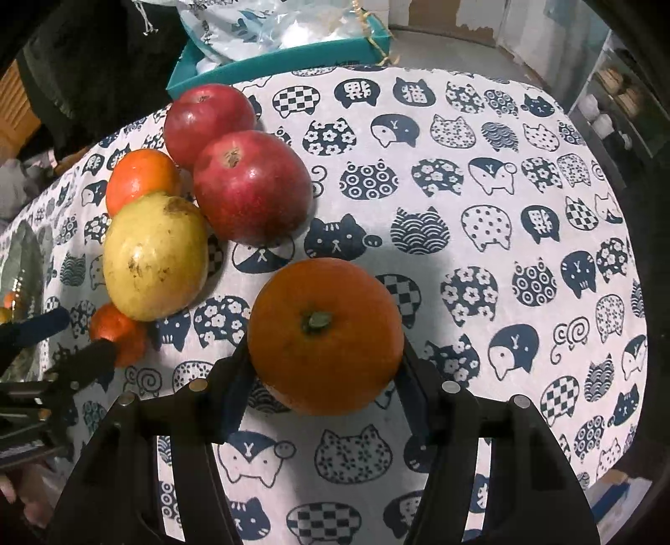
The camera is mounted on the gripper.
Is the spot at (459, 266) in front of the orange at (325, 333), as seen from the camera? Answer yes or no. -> no
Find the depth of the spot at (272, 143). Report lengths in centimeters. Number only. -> 12.5
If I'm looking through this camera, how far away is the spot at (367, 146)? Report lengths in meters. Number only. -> 0.178
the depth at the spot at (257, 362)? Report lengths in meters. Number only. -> 0.088
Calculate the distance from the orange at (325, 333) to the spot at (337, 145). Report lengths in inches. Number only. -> 6.1
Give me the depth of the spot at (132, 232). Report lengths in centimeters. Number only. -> 10.5
